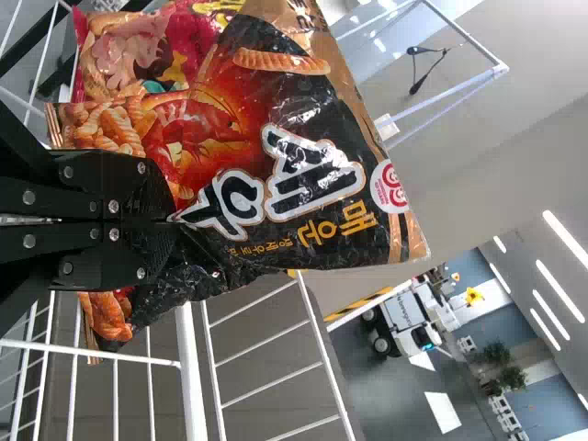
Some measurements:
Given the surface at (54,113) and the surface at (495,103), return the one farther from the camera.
The surface at (495,103).
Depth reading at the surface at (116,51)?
Roughly 1.0 feet.
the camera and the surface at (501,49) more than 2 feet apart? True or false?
True.
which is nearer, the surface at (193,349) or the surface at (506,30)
The surface at (193,349).
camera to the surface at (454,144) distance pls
Roughly 4.3 feet.
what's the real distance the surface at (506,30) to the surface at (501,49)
Roughly 0.3 feet.
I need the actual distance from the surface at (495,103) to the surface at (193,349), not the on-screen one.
Roughly 4.6 feet.
